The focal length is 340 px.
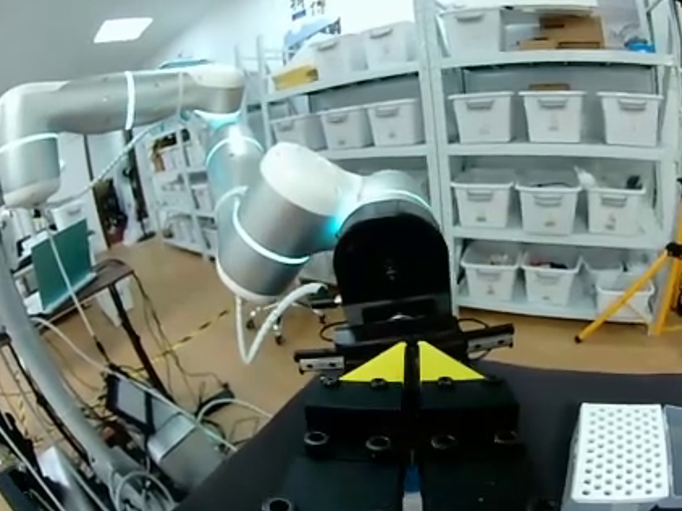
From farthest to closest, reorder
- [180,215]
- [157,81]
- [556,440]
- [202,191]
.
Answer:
[180,215] > [202,191] > [157,81] > [556,440]

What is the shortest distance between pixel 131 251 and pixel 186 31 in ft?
9.963

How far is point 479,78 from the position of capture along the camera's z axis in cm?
161.6

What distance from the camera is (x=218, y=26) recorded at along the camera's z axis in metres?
2.813

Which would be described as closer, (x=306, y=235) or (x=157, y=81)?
(x=306, y=235)

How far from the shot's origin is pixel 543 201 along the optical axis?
126.3 centimetres

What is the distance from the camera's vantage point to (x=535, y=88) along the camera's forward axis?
4.286ft

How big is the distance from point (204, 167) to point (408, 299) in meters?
3.021

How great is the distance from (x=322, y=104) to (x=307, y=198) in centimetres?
226.9

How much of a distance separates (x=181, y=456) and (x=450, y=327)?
3.717 ft

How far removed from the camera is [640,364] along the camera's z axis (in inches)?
41.22

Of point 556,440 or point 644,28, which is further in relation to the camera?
point 644,28

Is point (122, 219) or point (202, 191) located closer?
point (202, 191)

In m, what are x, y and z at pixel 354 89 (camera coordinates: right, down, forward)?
(0.057, -1.112, 2.120)

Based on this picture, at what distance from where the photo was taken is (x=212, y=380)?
1.685 metres

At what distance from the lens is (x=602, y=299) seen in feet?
4.150

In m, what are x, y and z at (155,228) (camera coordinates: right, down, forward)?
(-2.934, -0.335, 4.784)

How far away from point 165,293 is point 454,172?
8.613 feet

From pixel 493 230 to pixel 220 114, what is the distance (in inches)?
53.42

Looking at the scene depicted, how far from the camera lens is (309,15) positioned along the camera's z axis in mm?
2166

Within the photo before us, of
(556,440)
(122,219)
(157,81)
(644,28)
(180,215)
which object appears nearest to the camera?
(556,440)

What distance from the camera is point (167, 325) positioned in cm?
229.3

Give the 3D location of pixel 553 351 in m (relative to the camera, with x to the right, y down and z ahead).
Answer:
(0.987, 0.493, 1.362)
